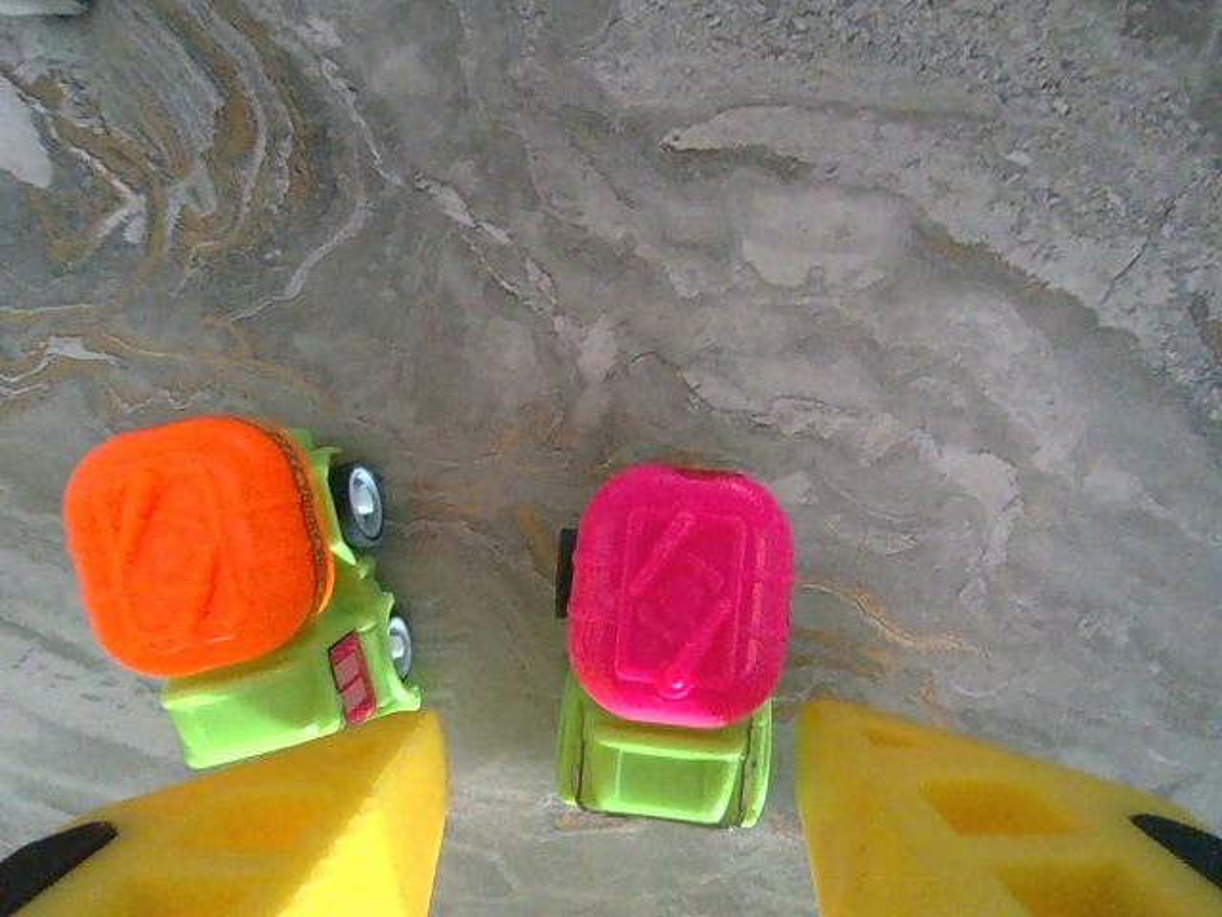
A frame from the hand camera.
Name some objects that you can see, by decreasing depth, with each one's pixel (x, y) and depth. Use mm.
orange green toy car: [218, 560]; 82 mm
pink green toy car: [674, 585]; 82 mm

